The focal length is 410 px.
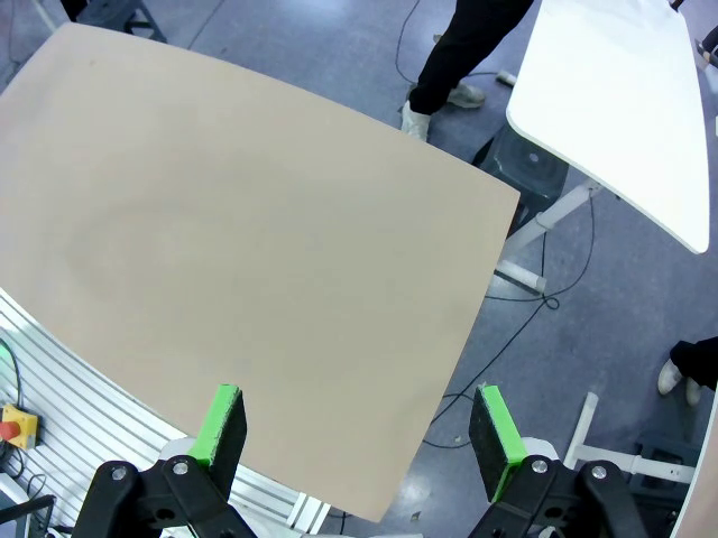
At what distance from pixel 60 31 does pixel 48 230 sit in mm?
607

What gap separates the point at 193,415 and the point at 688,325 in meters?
2.260

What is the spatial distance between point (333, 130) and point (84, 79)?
1.923 ft

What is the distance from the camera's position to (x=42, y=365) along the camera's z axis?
25.60 inches

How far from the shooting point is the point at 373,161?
66.3cm

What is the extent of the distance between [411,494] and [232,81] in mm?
1466

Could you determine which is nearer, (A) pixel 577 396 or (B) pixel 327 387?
(B) pixel 327 387

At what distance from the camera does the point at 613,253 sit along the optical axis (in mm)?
1670

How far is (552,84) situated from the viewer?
0.760 metres

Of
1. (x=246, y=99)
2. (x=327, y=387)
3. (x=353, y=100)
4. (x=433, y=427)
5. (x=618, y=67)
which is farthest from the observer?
(x=353, y=100)

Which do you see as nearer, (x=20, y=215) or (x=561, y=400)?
(x=20, y=215)

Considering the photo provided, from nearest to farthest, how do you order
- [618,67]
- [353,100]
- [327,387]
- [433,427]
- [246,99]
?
[327,387], [246,99], [618,67], [433,427], [353,100]

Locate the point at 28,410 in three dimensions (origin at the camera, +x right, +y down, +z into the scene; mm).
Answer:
(-710, 288, 623)

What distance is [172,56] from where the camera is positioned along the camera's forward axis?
2.265ft

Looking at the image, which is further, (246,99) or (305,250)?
(246,99)

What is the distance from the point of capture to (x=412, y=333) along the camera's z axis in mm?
600

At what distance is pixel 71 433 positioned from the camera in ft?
2.057

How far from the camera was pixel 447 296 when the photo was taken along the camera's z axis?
619 mm

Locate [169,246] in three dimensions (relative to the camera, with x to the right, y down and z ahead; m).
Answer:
(-0.302, -0.049, 0.597)

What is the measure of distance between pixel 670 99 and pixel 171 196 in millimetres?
1258

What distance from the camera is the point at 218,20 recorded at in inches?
71.11

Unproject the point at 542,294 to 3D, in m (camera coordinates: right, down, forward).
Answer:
(0.767, 0.073, 1.591)

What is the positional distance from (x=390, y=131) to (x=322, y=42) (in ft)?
4.832
